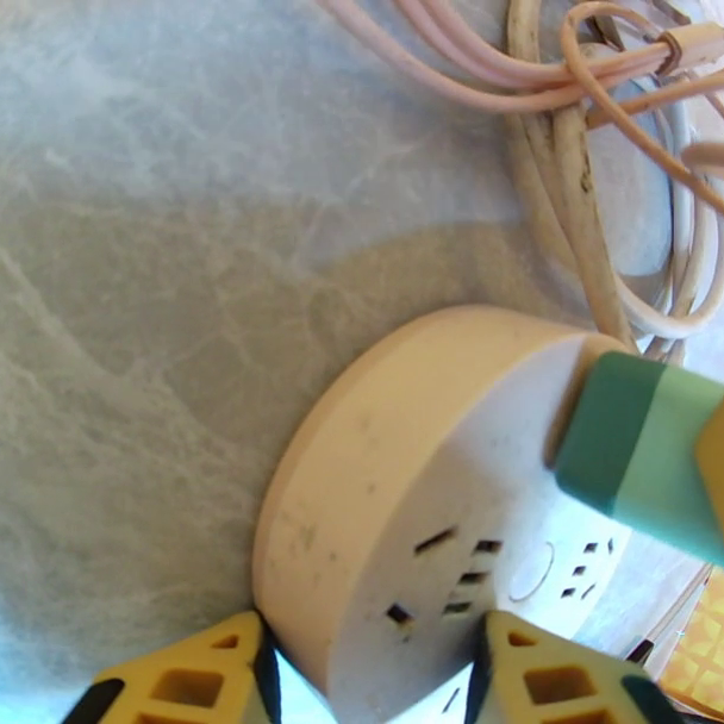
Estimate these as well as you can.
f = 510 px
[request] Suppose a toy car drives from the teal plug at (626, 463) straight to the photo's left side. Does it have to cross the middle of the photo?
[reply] yes
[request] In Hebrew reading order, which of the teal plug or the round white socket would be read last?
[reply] the round white socket
